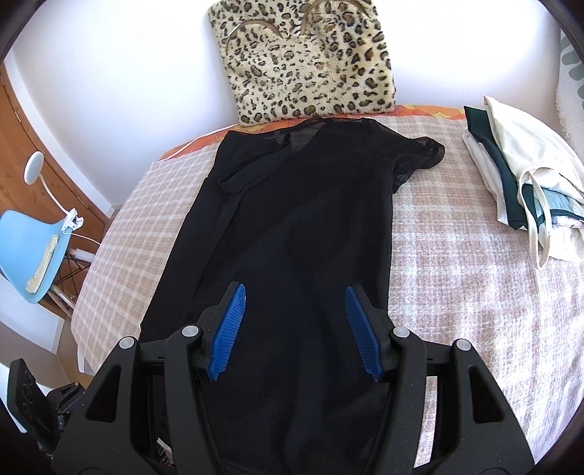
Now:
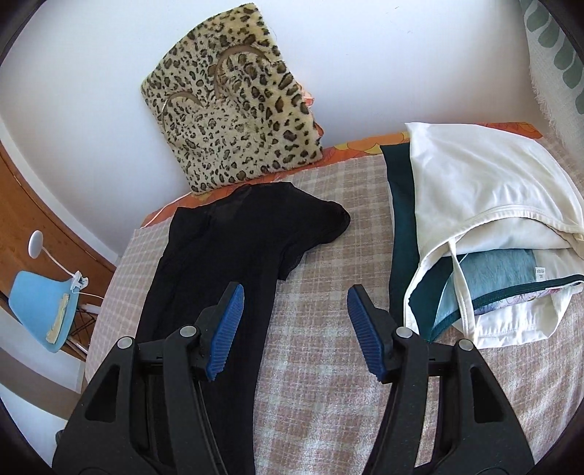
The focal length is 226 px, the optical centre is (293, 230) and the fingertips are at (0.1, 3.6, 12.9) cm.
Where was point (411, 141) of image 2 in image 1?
[490, 109]
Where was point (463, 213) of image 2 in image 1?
[532, 159]
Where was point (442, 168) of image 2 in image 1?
[516, 132]
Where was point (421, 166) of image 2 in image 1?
[502, 125]
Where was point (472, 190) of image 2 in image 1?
[535, 149]
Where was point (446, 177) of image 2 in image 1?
[519, 137]
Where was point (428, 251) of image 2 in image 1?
[521, 173]
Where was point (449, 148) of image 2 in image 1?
[516, 122]
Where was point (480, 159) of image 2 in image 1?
[536, 134]
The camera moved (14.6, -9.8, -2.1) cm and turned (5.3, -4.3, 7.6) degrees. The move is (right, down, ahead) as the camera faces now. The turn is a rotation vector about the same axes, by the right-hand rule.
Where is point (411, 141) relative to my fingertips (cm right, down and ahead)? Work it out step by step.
Match in image 1: (490, 109)
Lens distortion: too large to triangulate
Depth: about 20.4 cm
Right of the camera: about 12.7 cm
Down from the camera: about -9.5 cm
Offset = (right, down, depth) - fingertips = (12.7, -9.5, 20.4) - (0.1, 3.6, 12.9) = (12.6, -13.1, 7.5) cm
Between the fingers? no
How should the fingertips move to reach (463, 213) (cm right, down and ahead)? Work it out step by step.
Match in image 1: (532, 159)
Lens distortion: too large to triangulate
Depth: about 14.8 cm
Right of the camera: about 14.1 cm
Down from the camera: about -1.4 cm
Offset = (right, down, depth) - fingertips = (14.1, -1.4, 14.8) - (0.1, 3.6, 12.9) = (14.0, -5.0, 1.9) cm
Between the fingers? no
